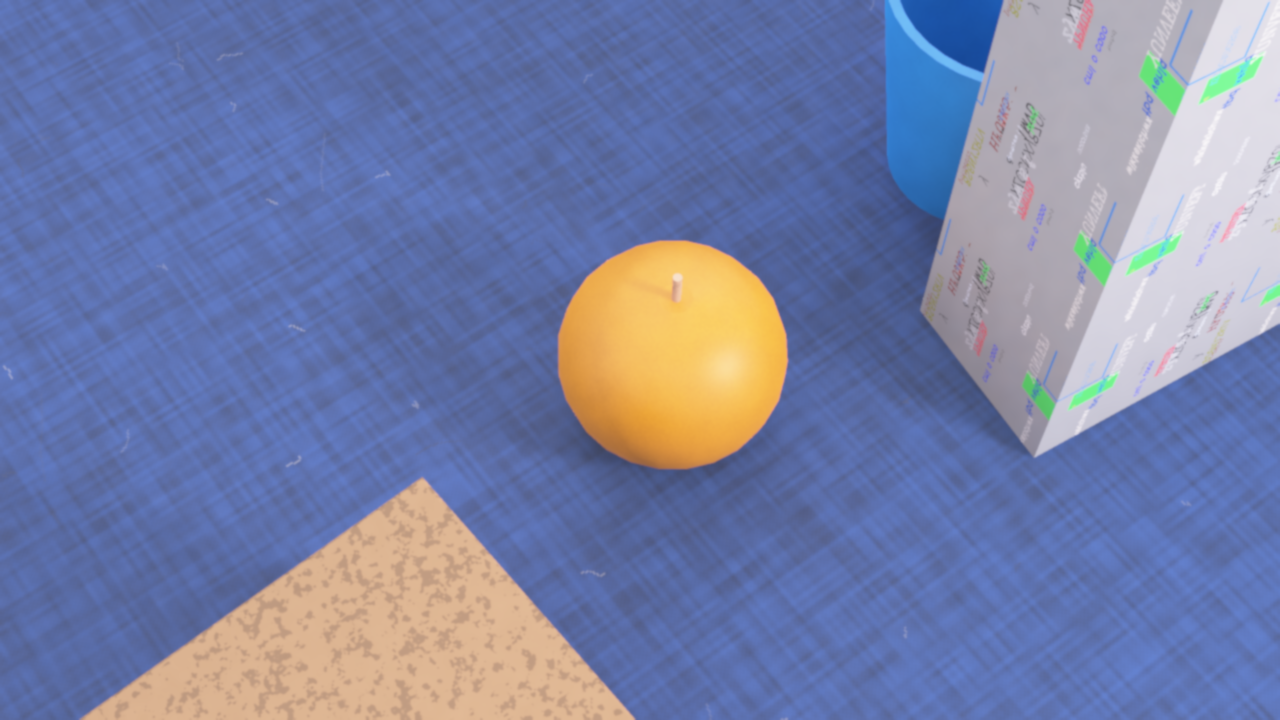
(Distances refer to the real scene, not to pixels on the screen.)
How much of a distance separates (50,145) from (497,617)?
0.256 meters

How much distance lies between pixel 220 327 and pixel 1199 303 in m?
0.277

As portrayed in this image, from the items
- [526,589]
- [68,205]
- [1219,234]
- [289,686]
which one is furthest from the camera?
[68,205]

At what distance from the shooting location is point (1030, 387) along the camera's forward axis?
1.786ft

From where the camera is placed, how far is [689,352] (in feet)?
1.686

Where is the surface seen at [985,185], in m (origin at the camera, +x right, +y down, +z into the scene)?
(0.090, -0.045, 0.516)

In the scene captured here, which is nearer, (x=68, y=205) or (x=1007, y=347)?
(x=1007, y=347)

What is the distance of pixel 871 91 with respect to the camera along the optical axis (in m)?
0.629

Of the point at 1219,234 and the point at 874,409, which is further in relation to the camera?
the point at 874,409

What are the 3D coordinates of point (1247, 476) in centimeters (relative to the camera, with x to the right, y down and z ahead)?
(17.2, 3.3, 56.1)

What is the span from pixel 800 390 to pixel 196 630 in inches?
7.17

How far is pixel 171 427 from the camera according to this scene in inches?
22.12

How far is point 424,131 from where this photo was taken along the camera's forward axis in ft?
2.024

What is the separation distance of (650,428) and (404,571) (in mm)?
95

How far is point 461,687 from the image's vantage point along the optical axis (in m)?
0.436

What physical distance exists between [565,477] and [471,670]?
0.409 ft

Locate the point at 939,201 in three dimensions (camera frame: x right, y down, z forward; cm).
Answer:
(9.0, -4.8, 59.5)

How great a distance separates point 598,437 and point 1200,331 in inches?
6.74

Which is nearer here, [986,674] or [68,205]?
[986,674]

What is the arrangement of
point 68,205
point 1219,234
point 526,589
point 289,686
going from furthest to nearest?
point 68,205 → point 526,589 → point 1219,234 → point 289,686

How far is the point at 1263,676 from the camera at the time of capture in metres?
0.531

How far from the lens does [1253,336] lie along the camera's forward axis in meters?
0.583

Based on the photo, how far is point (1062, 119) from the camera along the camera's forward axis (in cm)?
46.8
